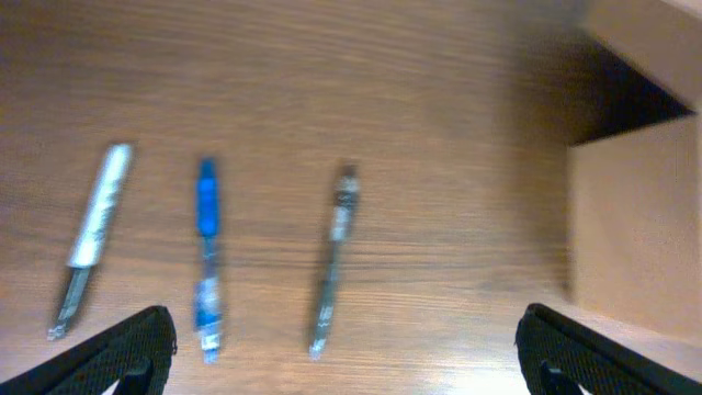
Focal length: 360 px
- the blue pen @ (x=208, y=313) side relative to gripper (left/right): left
- the blue pen @ (x=208, y=313) forward separation from the jaw tips along the gripper's axis (m): 0.118
- the black pen @ (x=347, y=187) depth along approach from the gripper tips (m): 0.175
- lateral correction for the black pen @ (x=347, y=187) (m): left: 0.003
